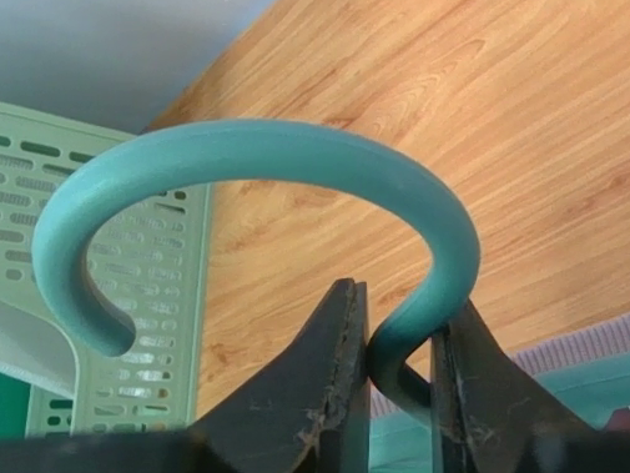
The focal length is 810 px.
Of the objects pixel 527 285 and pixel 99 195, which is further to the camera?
pixel 527 285

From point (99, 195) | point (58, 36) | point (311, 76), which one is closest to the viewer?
point (99, 195)

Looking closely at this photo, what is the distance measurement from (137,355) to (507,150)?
0.318 metres

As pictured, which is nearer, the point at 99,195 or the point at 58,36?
the point at 99,195

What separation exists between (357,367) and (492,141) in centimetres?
32.5

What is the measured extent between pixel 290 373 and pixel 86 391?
1.610ft

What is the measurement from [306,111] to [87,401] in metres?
0.246

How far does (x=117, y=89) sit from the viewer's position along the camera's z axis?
704mm

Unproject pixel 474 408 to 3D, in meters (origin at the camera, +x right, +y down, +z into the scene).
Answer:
(0.019, 0.020, 0.091)

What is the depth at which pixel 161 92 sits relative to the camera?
0.717 metres

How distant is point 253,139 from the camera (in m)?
0.097

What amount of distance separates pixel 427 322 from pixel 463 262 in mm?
15

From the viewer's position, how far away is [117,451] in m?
0.037

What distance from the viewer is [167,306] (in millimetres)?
610

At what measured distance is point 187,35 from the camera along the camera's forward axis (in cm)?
64.9

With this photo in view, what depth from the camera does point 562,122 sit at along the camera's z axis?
38.2cm

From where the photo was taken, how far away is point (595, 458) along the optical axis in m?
0.034

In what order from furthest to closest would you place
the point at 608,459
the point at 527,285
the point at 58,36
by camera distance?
the point at 58,36
the point at 527,285
the point at 608,459

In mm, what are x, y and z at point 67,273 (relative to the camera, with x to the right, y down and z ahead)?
(-35, 5, 120)

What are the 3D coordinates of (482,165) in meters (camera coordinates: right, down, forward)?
(0.089, -0.038, 0.419)

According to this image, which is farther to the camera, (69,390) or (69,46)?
(69,46)

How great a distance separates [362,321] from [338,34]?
435 mm

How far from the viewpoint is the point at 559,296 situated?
0.369 m
